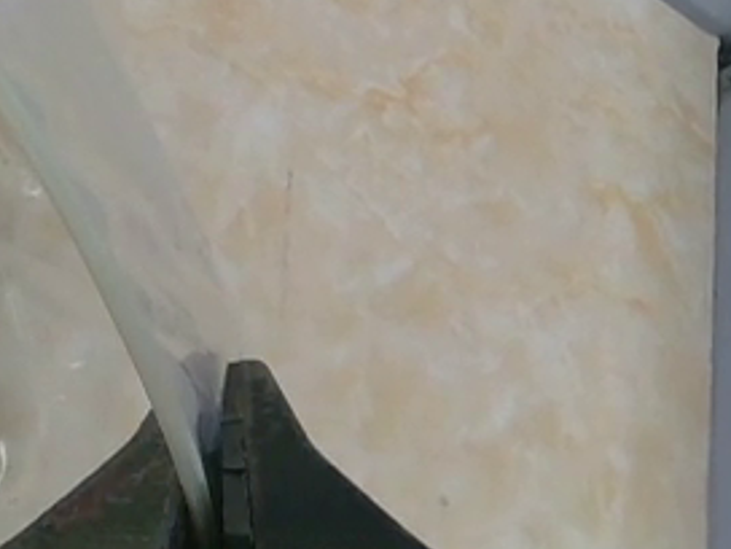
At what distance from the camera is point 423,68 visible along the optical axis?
0.512 meters

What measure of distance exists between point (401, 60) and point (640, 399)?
0.681ft

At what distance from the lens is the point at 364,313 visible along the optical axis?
0.451 meters

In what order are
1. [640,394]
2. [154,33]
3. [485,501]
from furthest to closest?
[640,394] > [485,501] > [154,33]

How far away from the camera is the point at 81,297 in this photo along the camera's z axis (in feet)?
1.157

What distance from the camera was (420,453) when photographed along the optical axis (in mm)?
451

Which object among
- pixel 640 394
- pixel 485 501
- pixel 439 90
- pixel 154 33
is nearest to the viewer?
pixel 154 33

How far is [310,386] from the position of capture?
42.5cm

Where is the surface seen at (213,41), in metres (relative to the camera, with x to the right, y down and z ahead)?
(-0.064, -0.098, 0.439)

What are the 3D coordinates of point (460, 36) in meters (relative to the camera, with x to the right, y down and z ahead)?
(0.047, -0.120, 0.535)

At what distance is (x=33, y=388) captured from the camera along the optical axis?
338mm

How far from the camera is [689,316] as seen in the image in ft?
1.931

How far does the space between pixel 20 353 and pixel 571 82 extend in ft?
1.163

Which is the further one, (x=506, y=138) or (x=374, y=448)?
(x=506, y=138)

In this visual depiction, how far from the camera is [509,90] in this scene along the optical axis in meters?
0.547

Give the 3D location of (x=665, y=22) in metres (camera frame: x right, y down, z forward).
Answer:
(0.180, -0.153, 0.653)

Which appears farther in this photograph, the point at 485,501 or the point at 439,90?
the point at 439,90

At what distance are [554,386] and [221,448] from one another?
420mm

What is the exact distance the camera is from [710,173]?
64.0 centimetres

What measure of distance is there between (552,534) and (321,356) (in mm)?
140

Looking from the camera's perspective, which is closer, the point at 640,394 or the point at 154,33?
the point at 154,33

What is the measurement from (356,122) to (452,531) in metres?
0.182

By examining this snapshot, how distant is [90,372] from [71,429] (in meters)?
0.020
